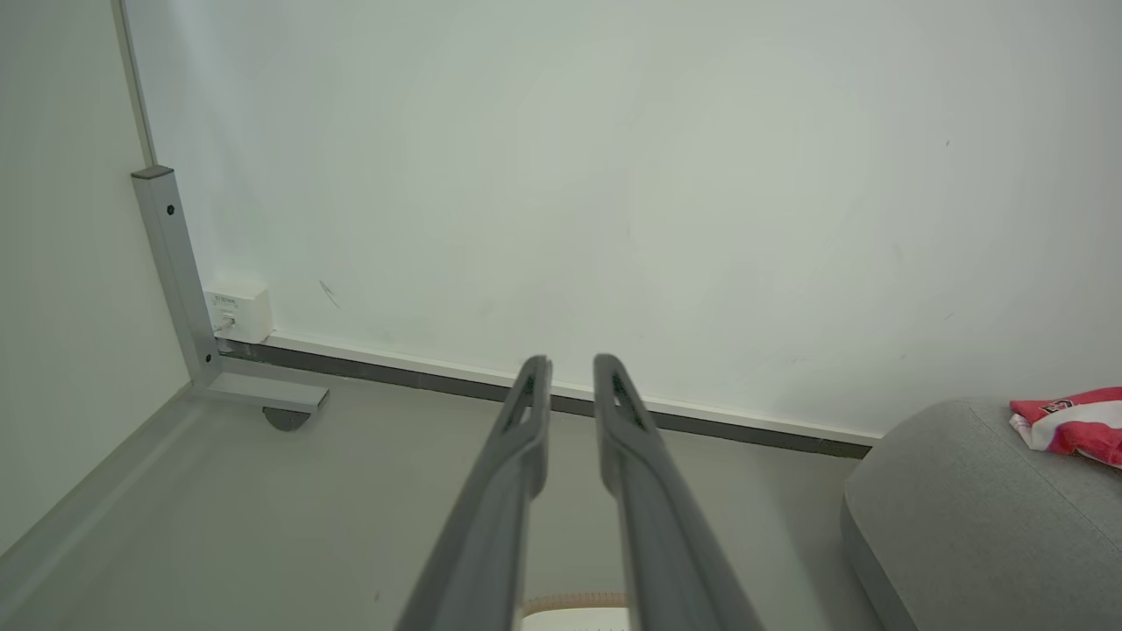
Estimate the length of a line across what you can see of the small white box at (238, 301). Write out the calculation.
Physical span ≈ 10.0 cm
Edge pixels: (238, 280), (238, 340)
Span in pixels = 340 - 280 = 60 px
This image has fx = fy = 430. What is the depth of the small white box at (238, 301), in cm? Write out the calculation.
Distance from the camera = focal length × physical span / span in pixels = 430 × 10.0 / 60 = 71.7 cm
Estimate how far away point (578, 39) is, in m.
0.523
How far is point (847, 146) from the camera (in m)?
0.579
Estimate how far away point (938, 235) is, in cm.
63.9
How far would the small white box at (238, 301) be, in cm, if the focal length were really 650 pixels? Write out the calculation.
Distance from the camera = focal length × physical span / span in pixels = 650 × 10.0 / 60 = 108.3 cm
